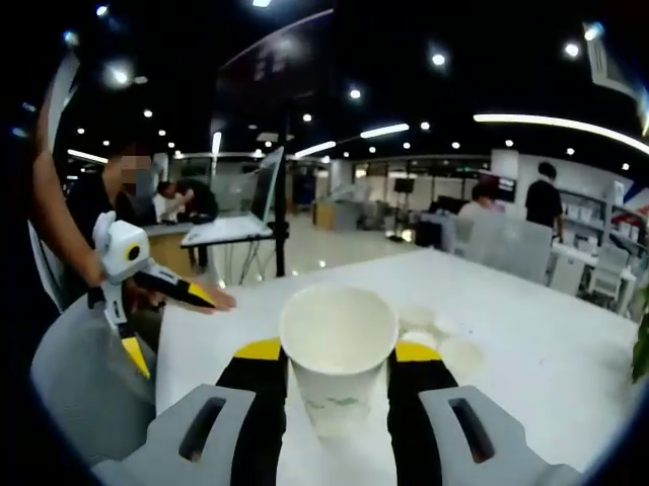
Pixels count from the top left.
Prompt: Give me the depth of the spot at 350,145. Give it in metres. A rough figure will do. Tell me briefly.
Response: About 5.4 m from the camera.

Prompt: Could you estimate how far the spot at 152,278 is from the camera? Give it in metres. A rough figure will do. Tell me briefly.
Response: It's about 0.2 m away.

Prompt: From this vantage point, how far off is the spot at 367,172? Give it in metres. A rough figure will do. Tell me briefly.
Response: 5.6 m from the camera.

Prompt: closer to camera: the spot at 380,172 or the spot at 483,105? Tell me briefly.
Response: The closer one is the spot at 483,105.

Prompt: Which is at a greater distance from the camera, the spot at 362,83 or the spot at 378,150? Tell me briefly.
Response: The spot at 378,150.

